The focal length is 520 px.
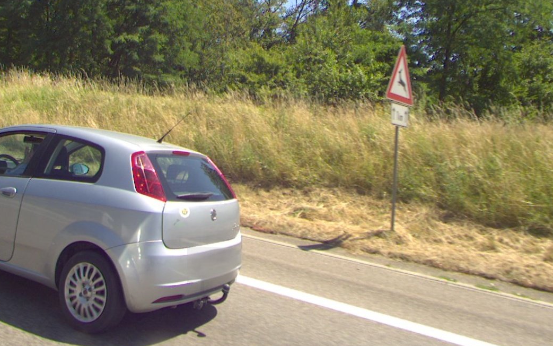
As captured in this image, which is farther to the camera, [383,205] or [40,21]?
[40,21]

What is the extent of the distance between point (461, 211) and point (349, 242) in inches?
102

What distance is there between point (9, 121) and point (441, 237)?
13.8m

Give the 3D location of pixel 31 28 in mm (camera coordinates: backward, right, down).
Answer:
(-30516, -15229, -8614)

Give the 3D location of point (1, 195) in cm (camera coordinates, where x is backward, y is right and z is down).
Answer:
(-422, -235, 19)

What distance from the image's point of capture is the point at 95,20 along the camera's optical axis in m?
27.4

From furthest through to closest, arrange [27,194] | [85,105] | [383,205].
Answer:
[85,105]
[383,205]
[27,194]

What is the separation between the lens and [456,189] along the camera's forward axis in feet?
35.5

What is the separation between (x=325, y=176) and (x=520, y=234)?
3.95m

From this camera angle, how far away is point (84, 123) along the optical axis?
15.8 metres

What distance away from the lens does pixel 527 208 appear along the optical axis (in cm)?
1035

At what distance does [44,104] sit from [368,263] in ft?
43.8

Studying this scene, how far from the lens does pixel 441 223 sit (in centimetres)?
1049

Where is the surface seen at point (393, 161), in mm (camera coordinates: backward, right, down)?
(-11877, 2510, -258)

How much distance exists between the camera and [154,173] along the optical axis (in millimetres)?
3857

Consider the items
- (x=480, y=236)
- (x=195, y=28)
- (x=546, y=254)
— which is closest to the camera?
(x=546, y=254)

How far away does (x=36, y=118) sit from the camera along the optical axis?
52.2ft

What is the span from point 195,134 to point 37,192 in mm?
9614

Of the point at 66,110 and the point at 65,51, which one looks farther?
the point at 65,51

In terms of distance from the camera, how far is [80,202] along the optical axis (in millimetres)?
3849

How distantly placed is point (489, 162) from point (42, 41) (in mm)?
26083

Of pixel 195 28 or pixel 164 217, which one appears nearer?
pixel 164 217

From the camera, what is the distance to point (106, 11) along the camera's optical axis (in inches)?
1153
